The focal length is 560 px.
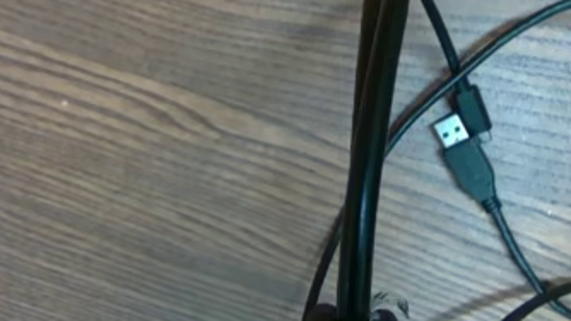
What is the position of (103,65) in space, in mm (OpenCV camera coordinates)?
(-83, -44, 269)

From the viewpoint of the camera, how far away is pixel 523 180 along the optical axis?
0.24m

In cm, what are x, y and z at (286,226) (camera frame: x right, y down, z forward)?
(0.1, 3.0, 26.0)

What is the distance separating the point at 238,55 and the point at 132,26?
5.1 cm

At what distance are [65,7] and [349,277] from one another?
0.23 m

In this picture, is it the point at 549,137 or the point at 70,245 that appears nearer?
the point at 549,137

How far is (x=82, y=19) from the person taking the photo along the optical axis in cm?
27.0

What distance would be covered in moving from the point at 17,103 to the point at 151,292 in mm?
108

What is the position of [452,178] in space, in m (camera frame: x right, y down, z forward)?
(0.077, 0.008, 0.248)

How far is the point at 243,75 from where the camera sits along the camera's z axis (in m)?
0.26

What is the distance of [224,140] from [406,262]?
100mm

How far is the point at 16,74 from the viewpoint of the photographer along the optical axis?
27.5 cm

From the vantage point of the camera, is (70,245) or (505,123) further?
(70,245)

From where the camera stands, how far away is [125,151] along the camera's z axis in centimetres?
26.9

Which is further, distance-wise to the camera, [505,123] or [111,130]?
[111,130]

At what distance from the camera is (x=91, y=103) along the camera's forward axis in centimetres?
27.1

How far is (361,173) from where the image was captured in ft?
0.29

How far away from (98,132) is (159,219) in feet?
0.16

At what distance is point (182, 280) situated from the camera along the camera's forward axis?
26.8 centimetres

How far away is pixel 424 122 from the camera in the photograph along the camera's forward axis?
9.79 inches

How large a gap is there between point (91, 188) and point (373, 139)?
0.21 meters
